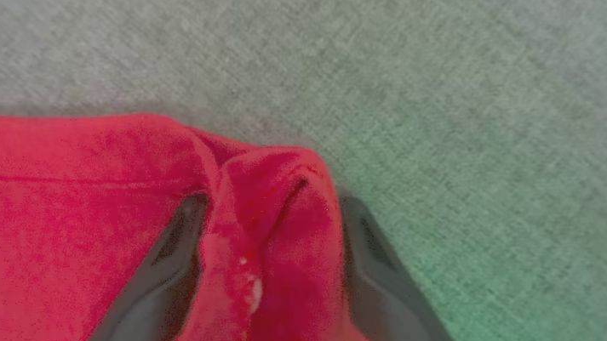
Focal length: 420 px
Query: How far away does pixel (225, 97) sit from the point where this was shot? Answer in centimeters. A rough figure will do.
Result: 9 centimeters
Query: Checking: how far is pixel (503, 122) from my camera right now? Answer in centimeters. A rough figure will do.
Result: 10 centimeters
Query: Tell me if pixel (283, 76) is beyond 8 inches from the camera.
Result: no
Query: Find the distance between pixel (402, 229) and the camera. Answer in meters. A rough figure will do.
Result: 0.10 meters
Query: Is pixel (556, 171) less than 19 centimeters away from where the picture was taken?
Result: yes
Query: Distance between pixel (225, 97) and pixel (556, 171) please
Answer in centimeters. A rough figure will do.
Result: 8 centimeters
